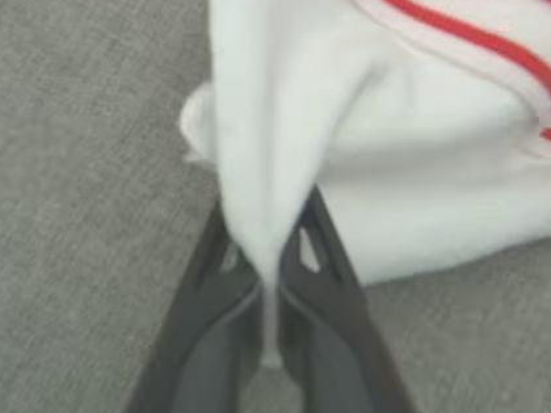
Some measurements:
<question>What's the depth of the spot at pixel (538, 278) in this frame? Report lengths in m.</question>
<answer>0.172 m.</answer>
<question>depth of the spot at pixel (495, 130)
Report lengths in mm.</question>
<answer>124 mm.</answer>
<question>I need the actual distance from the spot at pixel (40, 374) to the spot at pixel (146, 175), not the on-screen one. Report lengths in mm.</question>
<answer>57 mm.</answer>
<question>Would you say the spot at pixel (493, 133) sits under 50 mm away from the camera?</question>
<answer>No.</answer>
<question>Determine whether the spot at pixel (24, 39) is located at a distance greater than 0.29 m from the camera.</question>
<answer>No.</answer>
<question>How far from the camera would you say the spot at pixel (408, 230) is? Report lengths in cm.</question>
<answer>12.2 cm.</answer>
